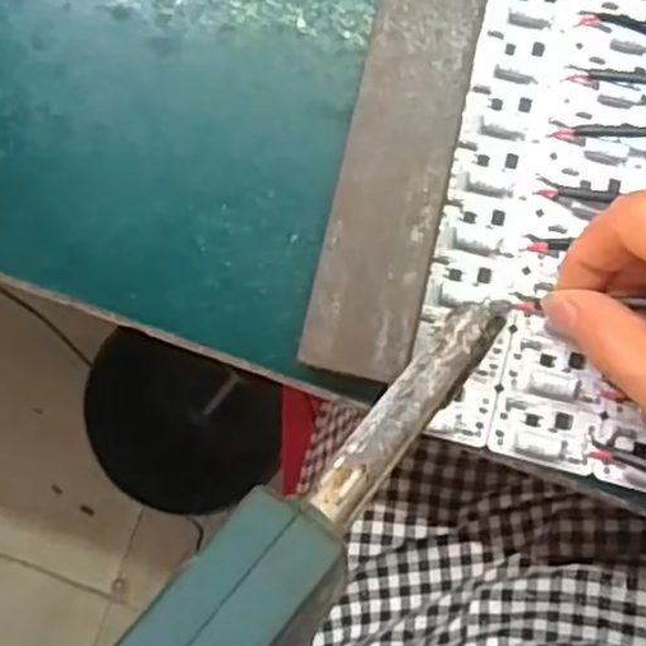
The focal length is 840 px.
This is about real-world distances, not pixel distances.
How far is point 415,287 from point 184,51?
11.5 centimetres

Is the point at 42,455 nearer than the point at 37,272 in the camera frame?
No

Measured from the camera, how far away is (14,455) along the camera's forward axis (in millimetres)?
986

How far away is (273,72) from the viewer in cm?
28.2

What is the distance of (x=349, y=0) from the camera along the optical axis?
0.280m

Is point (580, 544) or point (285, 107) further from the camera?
point (580, 544)

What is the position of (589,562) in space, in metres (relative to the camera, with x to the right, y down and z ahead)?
(0.112, 0.098, 0.362)

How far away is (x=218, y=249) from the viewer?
0.284 metres

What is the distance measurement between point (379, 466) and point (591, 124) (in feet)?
0.457

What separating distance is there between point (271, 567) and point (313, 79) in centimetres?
16.3

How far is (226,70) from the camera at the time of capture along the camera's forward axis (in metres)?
0.283

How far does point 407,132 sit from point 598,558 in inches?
8.44

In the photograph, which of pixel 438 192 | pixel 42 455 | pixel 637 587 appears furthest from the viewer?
pixel 42 455

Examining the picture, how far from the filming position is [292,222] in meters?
0.282

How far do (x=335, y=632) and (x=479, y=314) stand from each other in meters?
0.215

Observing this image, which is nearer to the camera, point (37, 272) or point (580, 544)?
point (37, 272)

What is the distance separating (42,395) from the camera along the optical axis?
970 millimetres

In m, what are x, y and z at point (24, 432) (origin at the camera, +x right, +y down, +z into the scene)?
(-0.331, 0.115, 0.978)

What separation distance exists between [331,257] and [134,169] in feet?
0.251

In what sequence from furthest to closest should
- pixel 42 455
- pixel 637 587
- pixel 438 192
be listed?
pixel 42 455 → pixel 637 587 → pixel 438 192

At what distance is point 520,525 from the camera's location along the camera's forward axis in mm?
386

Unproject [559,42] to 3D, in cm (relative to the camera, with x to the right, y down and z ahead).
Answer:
(8.1, -9.6, 27.3)

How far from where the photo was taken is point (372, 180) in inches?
10.38
